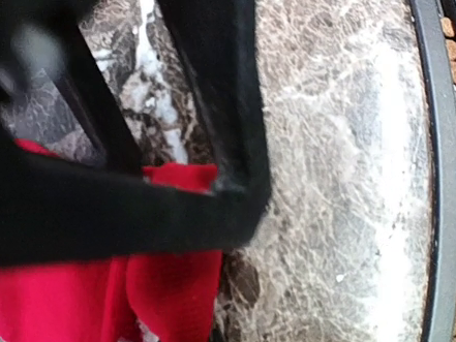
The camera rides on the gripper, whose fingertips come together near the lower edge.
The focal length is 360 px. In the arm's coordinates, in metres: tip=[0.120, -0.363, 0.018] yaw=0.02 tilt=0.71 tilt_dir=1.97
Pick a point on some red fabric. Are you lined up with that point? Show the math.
Red fabric: pixel (69, 314)
Spot straight below the gripper: (201, 332)
Error right in the image ~ -0.045 m
Error up in the image ~ 0.003 m
Image right, in the arm's axes = (cos(yaw), sin(yaw)) = (cos(0.02), sin(0.02)) = (1.000, 0.020)
Image up, in the arm's axes = (-sin(yaw), cos(yaw)) = (-0.020, 1.000)
Move = error right * image right + error up * image up = -0.045 * (1.000, 0.020) + 0.003 * (-0.020, 1.000) = (-0.045, 0.002) m
Goal = tip + move = (0.120, -0.363) + (-0.045, 0.002) = (0.075, -0.361) m
Length of the move = sqrt((-0.045)**2 + 0.002**2) = 0.045 m
Lined up (within 0.02 m)? 0.045 >= 0.02, so no
